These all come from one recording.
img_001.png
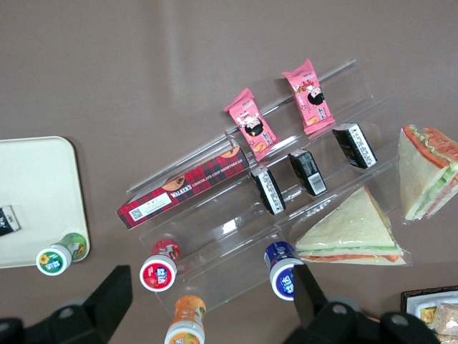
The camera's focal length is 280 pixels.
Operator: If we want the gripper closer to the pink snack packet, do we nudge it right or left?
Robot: right
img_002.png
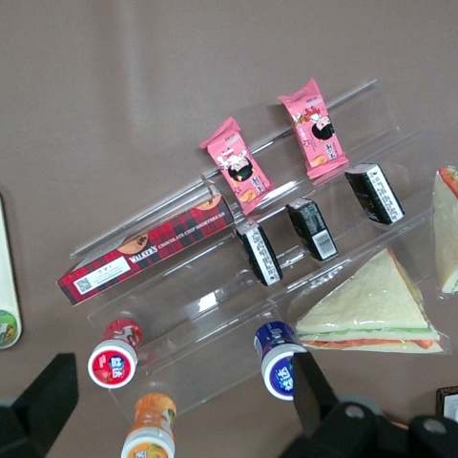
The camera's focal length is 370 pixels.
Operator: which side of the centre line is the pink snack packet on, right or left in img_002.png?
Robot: right
